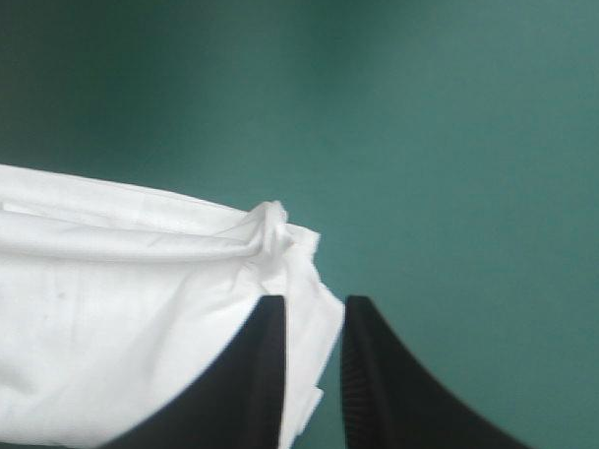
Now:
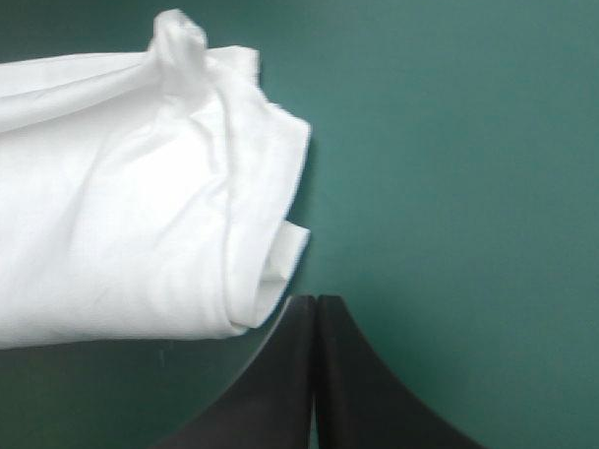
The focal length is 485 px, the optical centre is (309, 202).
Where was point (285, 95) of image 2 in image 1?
[332, 275]
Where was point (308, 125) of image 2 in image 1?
[344, 307]
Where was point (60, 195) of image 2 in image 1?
[138, 322]
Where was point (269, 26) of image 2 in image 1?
[330, 214]
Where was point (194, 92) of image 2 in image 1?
[267, 263]
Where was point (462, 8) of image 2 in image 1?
[474, 242]
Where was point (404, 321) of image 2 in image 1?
out of view
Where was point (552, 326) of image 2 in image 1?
out of view
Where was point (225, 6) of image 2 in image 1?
[299, 188]
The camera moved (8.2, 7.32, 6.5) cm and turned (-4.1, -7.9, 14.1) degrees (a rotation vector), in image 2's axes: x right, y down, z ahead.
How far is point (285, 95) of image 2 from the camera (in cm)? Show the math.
In image 1: (332, 275)
Lens distortion: small
Corrected for the turn = (332, 275) rotated by (4.1, 7.9, -14.1) degrees = (412, 225)
Parallax in y = 225 - 95 = 130 px
Pixels from centre = 225 - 202 = 23 px
Depth = (focal length * move down - pixels from centre * move ahead) / parallax = (485 * 7.32 - 23 * 6.5) / 130 = (3550.2 - 149.5) / 130 = 3400.7 / 130 = 26.2 cm
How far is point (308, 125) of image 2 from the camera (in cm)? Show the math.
In image 1: (344, 307)
Lens distortion: small
Corrected for the turn = (344, 307) rotated by (4.1, 7.9, -14.1) degrees = (432, 253)
Parallax in y = 253 - 125 = 128 px
Pixels from centre = 253 - 202 = 51 px
Depth = (focal length * move down - pixels from centre * move ahead) / parallax = (485 * 7.32 - 51 * 6.5) / 128 = (3550.2 - 331.5) / 128 = 3218.7 / 128 = 25.1 cm
